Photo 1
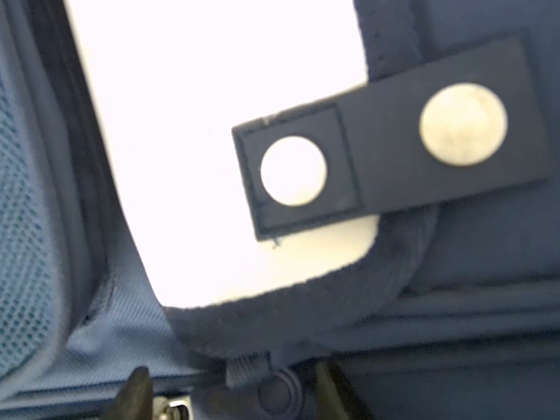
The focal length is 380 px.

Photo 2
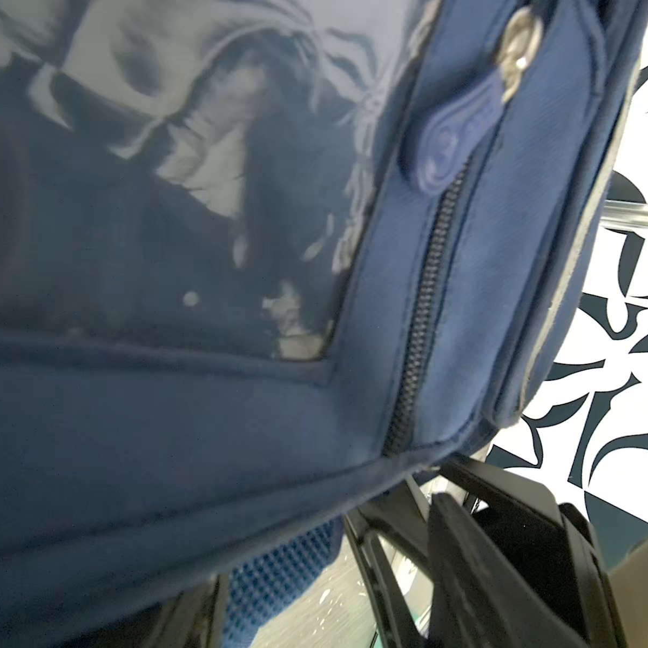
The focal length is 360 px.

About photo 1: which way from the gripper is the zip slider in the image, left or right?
Left

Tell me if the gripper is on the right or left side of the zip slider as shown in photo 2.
Left

